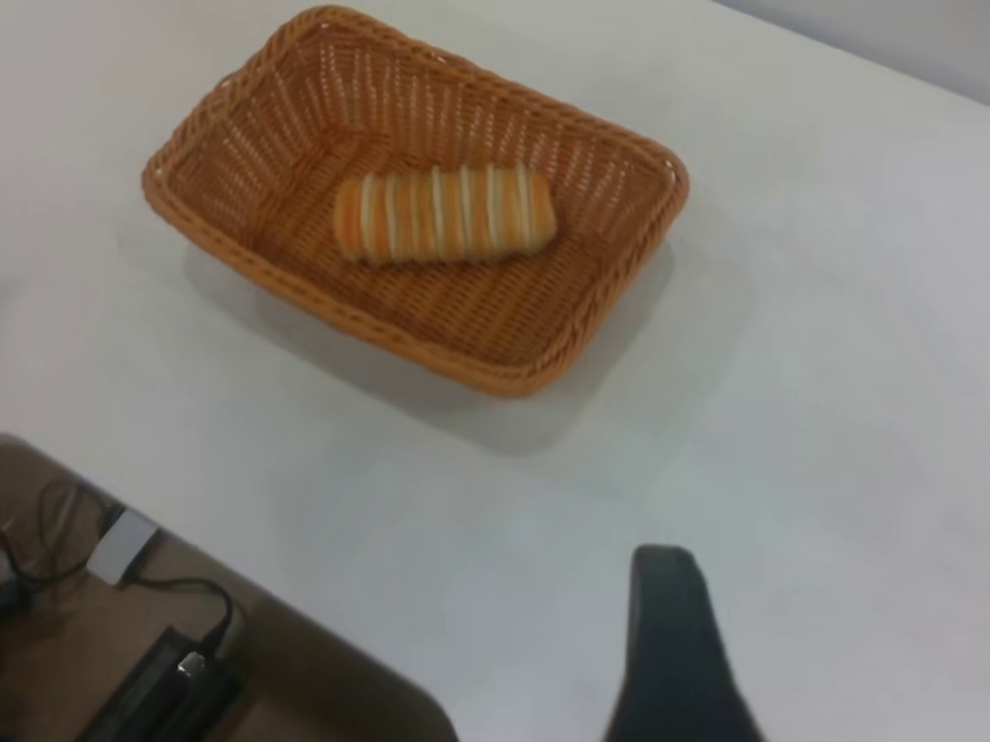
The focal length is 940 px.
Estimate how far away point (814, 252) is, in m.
0.641
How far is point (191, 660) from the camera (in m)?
1.348
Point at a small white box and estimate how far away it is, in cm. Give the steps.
Location: (119, 543)
Opposite edges: (105, 535), (136, 558)
Span in the image = sqrt((136 - 105)^2 + (558 - 535)^2) = 39 px
Real span ≈ 6.3 cm
Depth = focal length * real span / span in the image = 940 * 6.3 / 39 = 151.8 cm
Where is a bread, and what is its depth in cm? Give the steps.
Location: (444, 214)
Opposite edges: (333, 218), (554, 209)
Span in the image = sqrt((554 - 333)^2 + (218 - 209)^2) = 221 px
Real span ≈ 14.2 cm
Depth = focal length * real span / span in the image = 940 * 14.2 / 221 = 60.4 cm
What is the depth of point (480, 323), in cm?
61.1
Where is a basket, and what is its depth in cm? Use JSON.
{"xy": [201, 169], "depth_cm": 59.9}
